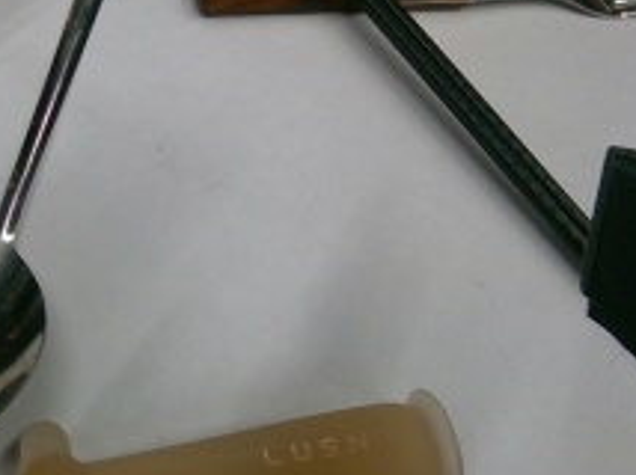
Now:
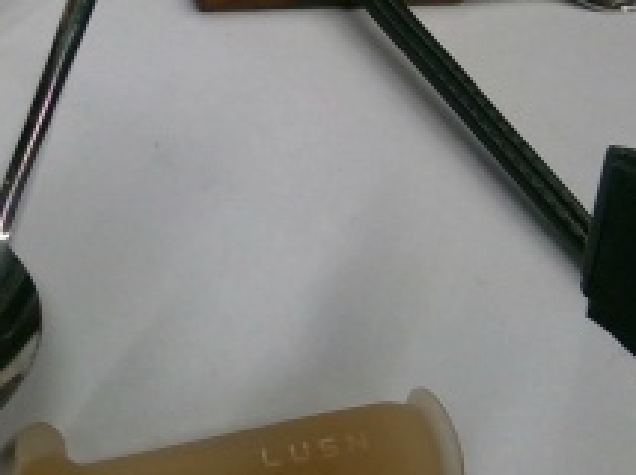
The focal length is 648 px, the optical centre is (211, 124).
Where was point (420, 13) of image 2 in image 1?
[421, 19]
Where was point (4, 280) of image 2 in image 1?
[9, 280]
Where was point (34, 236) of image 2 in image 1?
[38, 237]
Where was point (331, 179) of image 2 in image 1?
[332, 183]
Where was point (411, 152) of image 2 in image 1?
[412, 157]
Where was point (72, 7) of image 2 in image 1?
[76, 12]
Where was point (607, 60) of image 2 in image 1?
[607, 66]
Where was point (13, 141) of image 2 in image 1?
[18, 143]
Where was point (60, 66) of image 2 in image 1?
[65, 70]
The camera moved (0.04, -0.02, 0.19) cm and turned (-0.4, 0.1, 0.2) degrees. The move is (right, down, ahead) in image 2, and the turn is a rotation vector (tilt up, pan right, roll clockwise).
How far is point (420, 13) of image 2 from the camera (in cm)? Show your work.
Match in image 1: (421, 19)
Lens distortion: small
Corrected for the turn = (421, 19) rotated by (0.4, -0.1, -0.2) degrees = (420, 14)
Disparity in y = 14 − 13 = 1 px, too small to triangulate
Estimated depth ≈ 22.5 cm
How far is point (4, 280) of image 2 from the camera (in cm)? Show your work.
Match in image 1: (9, 280)
Lens distortion: small
Corrected for the turn = (9, 280) rotated by (0.4, -0.1, -0.2) degrees = (9, 276)
Disparity in x = 9 − 4 = 5 px, too small to triangulate
Estimated depth ≈ 13.4 cm
